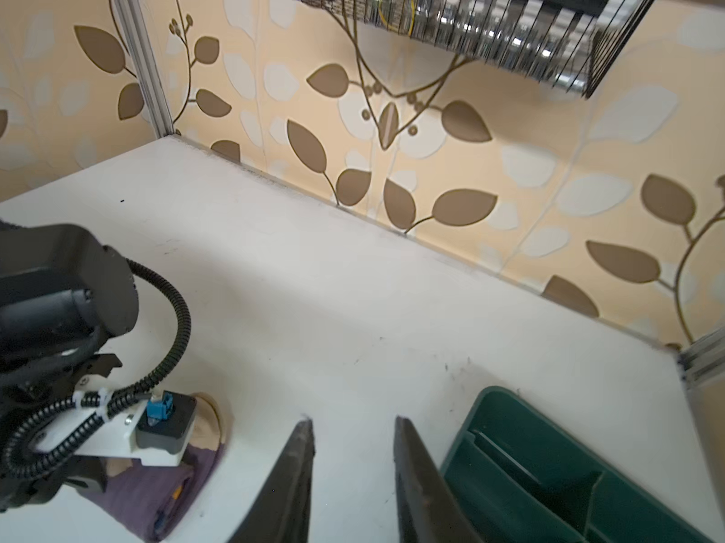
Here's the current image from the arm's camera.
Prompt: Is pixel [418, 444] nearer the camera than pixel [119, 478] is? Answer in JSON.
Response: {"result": true}

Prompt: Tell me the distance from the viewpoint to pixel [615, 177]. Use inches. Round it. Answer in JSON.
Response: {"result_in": 17}

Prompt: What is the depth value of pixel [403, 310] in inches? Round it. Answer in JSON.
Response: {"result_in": 19}

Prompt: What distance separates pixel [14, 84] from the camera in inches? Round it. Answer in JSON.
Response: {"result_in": 20}

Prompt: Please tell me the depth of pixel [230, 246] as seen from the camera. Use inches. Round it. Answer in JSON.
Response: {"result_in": 20}

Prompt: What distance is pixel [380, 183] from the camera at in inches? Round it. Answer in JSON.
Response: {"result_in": 23}

